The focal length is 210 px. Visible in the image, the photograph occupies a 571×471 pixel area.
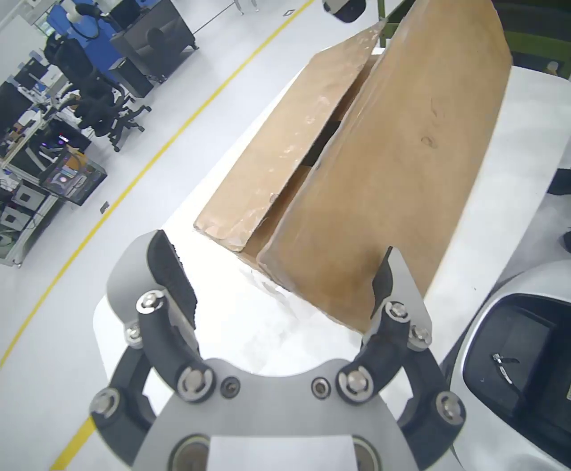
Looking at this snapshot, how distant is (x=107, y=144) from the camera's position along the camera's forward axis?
2.642m

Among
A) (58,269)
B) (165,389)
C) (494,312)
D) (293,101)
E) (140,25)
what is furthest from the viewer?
(140,25)

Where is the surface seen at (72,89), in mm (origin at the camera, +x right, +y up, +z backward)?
(-2277, 1630, -2125)

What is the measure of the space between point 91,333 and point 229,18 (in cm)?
422.4

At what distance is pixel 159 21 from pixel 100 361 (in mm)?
3730

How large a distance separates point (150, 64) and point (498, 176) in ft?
12.324

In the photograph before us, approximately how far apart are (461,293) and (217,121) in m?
2.055

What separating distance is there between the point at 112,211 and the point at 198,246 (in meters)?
1.973

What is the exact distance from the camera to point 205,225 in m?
0.246

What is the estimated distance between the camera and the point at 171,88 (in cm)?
260.0

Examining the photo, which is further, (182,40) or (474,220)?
(182,40)

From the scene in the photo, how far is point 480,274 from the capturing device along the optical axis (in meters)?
0.264

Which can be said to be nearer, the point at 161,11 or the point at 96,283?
the point at 96,283

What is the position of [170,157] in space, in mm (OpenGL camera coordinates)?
(-963, 716, -1877)

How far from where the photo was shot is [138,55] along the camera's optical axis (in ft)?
8.221

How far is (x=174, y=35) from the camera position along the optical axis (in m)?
2.634

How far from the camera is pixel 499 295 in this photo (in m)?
0.499

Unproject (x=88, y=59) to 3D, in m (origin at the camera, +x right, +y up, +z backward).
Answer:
(-1.931, 1.806, -1.942)

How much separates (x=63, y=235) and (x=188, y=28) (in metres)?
3.055

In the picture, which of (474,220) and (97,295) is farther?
(97,295)

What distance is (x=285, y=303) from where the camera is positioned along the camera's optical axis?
1.146ft

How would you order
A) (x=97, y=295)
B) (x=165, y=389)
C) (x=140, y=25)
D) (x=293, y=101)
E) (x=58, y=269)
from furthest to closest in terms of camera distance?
1. (x=140, y=25)
2. (x=58, y=269)
3. (x=97, y=295)
4. (x=165, y=389)
5. (x=293, y=101)

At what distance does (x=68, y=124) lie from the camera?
2.689 meters
